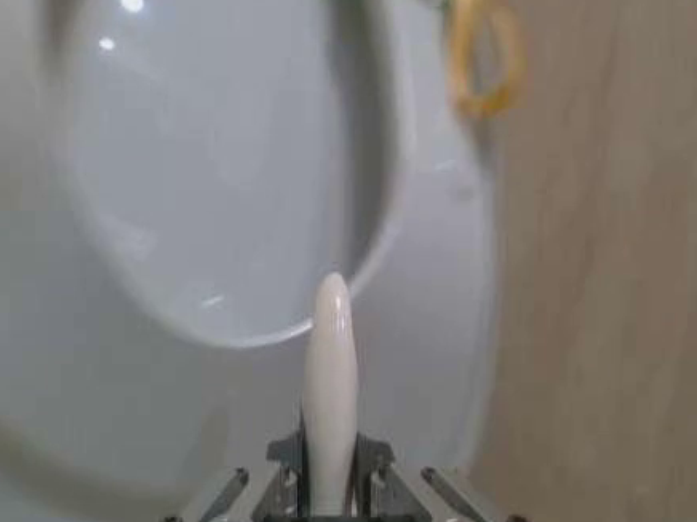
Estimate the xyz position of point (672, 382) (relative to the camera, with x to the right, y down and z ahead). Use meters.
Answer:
(0.308, 0.088, 0.518)

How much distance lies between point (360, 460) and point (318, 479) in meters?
0.015

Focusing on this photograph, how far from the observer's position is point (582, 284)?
1.989 feet

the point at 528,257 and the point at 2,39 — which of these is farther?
the point at 528,257

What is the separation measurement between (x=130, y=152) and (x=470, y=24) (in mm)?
237

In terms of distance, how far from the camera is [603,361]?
56.8 cm

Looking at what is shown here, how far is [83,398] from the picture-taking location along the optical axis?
22.5cm

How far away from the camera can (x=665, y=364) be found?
527 millimetres

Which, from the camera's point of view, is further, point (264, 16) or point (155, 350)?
point (264, 16)

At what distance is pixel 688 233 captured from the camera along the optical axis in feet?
1.781

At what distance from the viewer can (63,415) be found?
22.4 centimetres

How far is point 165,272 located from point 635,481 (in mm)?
465

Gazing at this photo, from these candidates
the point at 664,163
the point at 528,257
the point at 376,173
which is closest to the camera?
the point at 376,173

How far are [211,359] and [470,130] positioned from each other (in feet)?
0.714

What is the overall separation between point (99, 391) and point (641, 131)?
593 mm

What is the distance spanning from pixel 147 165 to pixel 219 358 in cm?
10.7

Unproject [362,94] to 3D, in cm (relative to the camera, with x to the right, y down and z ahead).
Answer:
(0.8, -8.6, 36.9)

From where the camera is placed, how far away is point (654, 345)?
1.764ft

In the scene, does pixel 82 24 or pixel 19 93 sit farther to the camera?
pixel 82 24

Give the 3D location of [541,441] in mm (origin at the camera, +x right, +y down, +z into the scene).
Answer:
(212, 151, 589)

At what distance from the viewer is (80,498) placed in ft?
0.804

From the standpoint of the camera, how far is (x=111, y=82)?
28.9 centimetres

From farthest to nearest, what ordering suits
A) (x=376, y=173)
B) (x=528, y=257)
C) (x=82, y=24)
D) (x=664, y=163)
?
(x=528, y=257) → (x=664, y=163) → (x=376, y=173) → (x=82, y=24)
